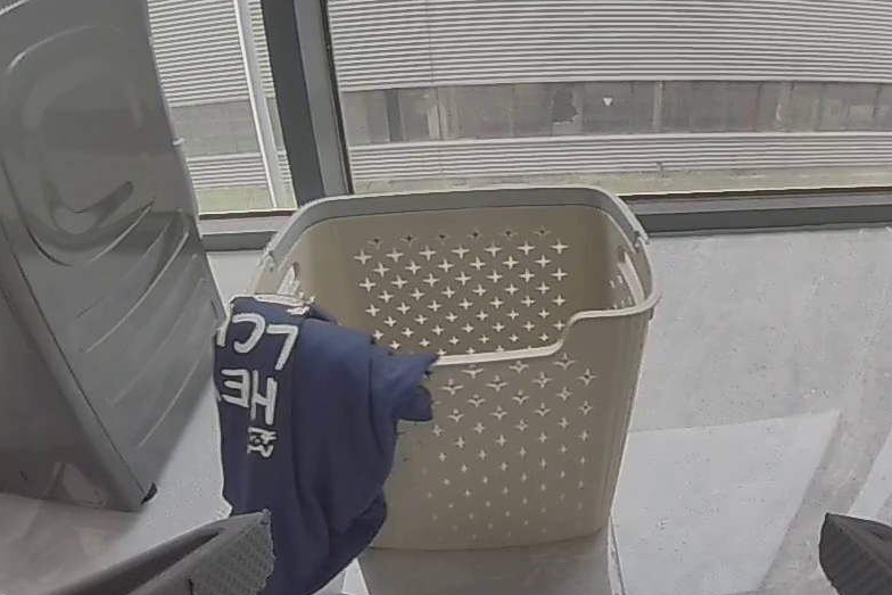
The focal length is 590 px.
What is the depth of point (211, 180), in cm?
128.0
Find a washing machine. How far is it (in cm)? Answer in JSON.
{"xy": [30, 148], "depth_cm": 50.6}
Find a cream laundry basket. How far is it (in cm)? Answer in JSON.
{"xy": [533, 308], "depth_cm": 76.4}
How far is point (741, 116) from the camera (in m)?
1.31
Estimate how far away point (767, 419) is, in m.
0.82
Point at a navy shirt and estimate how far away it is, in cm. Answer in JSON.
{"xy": [299, 432], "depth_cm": 45.0}
